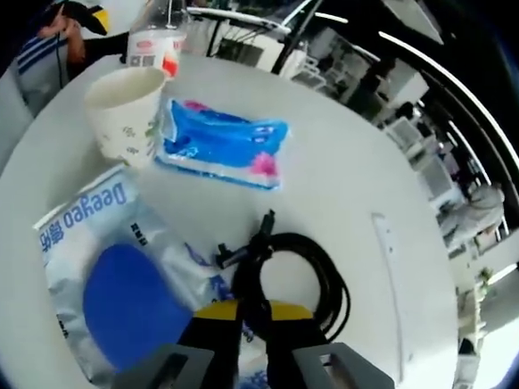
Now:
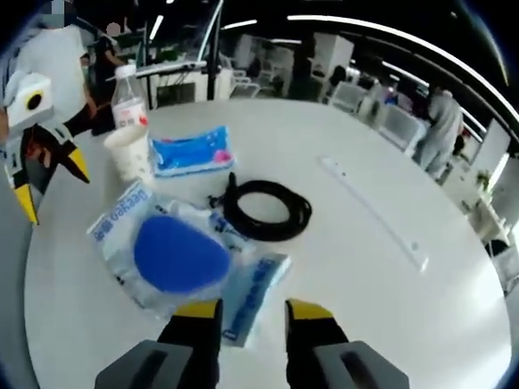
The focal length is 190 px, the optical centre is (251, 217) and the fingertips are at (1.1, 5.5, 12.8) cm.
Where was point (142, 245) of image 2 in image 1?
[95, 287]
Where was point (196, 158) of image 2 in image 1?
[227, 153]
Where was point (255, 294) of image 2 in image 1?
out of view
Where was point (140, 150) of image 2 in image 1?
[135, 120]
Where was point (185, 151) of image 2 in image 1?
[215, 134]
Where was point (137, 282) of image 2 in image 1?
[84, 342]
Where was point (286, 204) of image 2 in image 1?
[321, 283]
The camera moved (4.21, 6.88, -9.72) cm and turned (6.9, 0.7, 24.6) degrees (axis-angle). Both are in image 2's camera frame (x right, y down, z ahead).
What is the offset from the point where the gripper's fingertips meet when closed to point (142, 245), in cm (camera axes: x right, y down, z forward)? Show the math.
In image 1: (95, 287)
Lens distortion: too large to triangulate
Depth by eye ≈ 17.2 cm
Right of the camera ≈ -11.3 cm
Down from the camera ≈ 3.0 cm
From the fingertips = (right, down, depth) - fingertips = (-11.3, 3.0, 17.2) - (1.1, 5.5, 12.8) = (-12.4, -2.5, 4.4) cm
Would closing now pinch that exact spot? no
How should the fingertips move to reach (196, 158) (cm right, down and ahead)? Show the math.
In image 1: (227, 153)
Lens distortion: too large to triangulate
Depth by eye ≈ 28.8 cm
Right of the camera ≈ -8.9 cm
Down from the camera ≈ -9.6 cm
From the fingertips = (right, down, depth) - fingertips = (-8.9, -9.6, 28.8) - (1.1, 5.5, 12.8) = (-10.0, -15.1, 16.0) cm
Would closing now pinch that exact spot? no
